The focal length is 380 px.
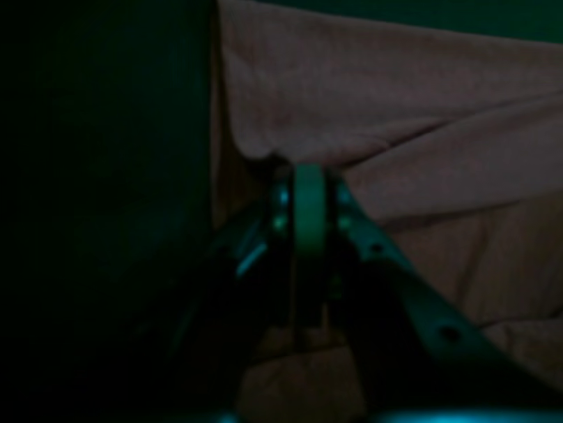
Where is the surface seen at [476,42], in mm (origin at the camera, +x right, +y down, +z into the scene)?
(127, -110, 237)

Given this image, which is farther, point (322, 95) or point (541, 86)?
point (541, 86)

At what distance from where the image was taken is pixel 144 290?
18.2 centimetres

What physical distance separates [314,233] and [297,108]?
0.119 m

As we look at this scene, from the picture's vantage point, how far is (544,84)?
25.8 cm

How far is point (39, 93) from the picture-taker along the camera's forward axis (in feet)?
0.565

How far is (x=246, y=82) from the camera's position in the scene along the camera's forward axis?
0.636ft

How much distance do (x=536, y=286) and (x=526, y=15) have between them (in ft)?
0.615

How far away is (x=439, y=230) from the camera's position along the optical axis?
0.232 m

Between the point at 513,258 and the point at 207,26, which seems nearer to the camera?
the point at 207,26

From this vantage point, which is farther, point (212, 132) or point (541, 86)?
point (541, 86)

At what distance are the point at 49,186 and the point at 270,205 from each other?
4.81 inches

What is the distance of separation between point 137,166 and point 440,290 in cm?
18.8

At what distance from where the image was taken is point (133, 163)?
182mm

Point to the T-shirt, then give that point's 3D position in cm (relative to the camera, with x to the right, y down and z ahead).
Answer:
(443,128), at (10.0, -5.1, 22.7)

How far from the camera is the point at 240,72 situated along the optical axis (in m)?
0.193

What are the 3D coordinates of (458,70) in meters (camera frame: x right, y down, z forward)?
(0.113, -0.090, 0.235)

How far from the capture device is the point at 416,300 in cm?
6.9
